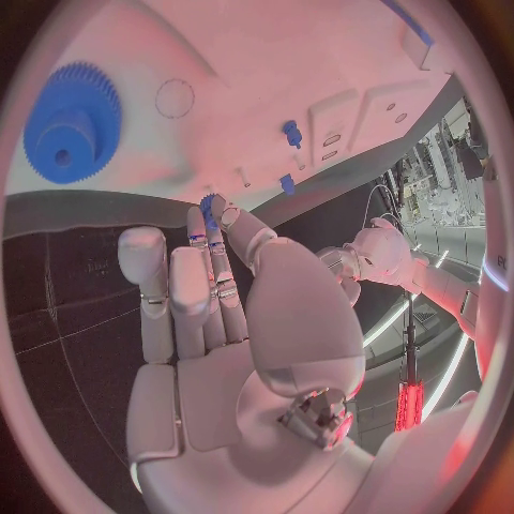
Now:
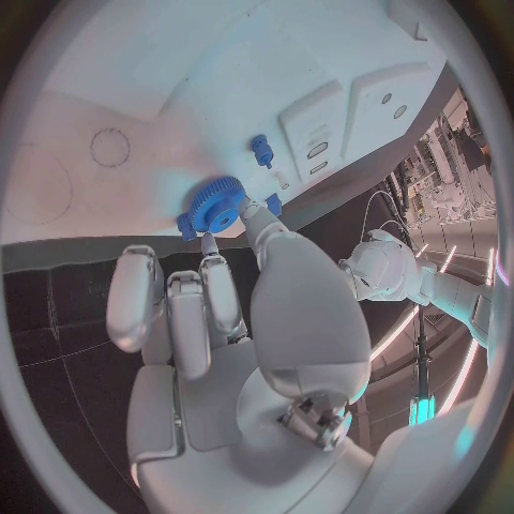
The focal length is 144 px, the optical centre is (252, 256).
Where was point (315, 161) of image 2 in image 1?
[328, 149]
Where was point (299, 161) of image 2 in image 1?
[316, 147]
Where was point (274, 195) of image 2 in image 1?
[288, 175]
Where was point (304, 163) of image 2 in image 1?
[319, 150]
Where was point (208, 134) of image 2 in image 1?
[256, 111]
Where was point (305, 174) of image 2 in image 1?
[318, 159]
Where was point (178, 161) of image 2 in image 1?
[226, 128]
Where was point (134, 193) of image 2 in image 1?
[179, 150]
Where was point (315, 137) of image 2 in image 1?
[332, 129]
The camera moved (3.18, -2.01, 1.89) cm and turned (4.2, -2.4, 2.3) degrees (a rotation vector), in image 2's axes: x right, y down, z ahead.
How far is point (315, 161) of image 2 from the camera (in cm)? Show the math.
Match in image 1: (328, 149)
Lens distortion: too large to triangulate
Depth ≈ 14.2 cm
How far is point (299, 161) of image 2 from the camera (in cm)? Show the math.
Match in image 1: (316, 147)
Lens distortion: too large to triangulate
Depth ≈ 13.3 cm
